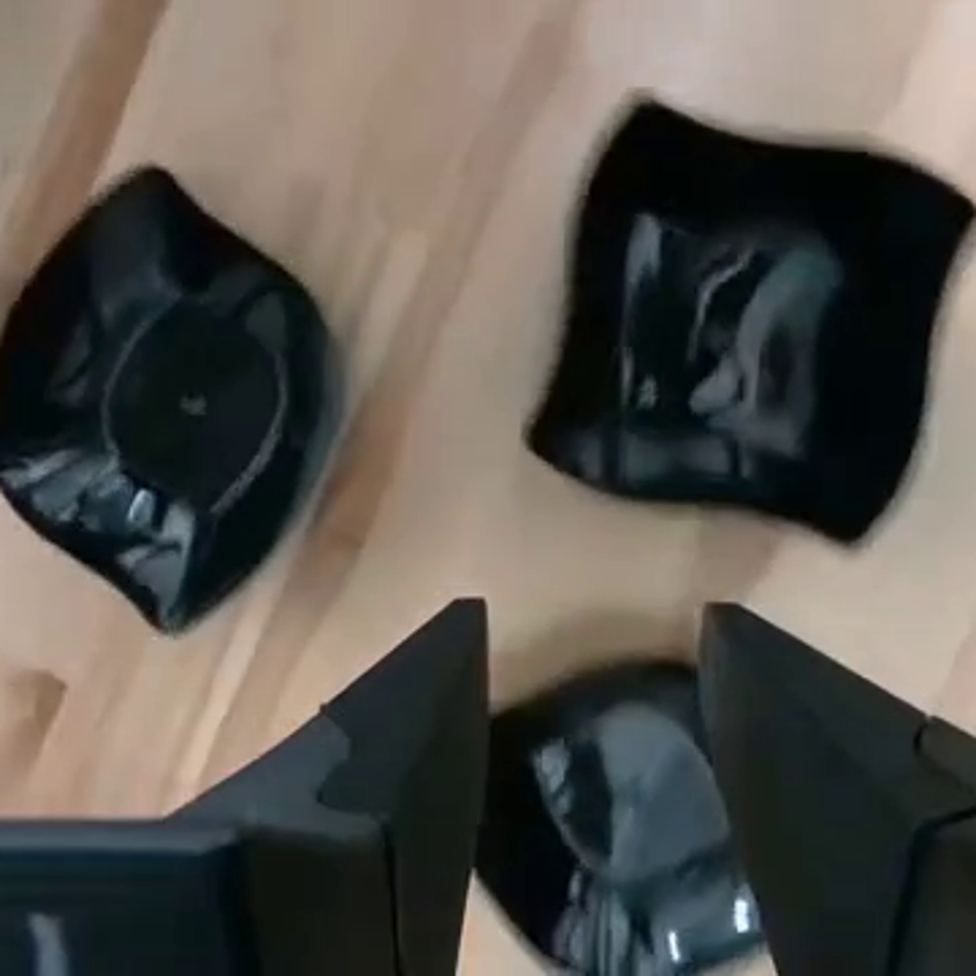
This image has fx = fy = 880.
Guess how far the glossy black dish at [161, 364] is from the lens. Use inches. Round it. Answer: Roughly 9 inches
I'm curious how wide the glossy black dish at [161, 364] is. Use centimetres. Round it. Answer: Roughly 8 centimetres
